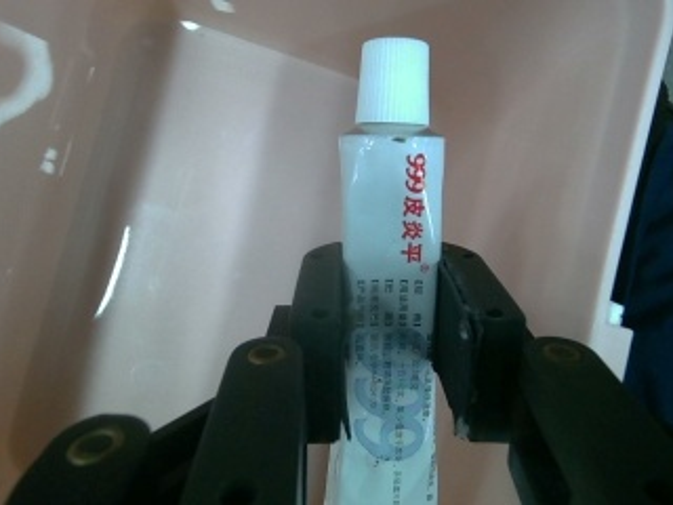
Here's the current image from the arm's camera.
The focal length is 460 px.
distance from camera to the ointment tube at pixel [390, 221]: 9.1 cm
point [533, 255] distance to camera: 12.6 cm
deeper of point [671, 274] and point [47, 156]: Point [671, 274]
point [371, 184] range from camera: 9.0 cm
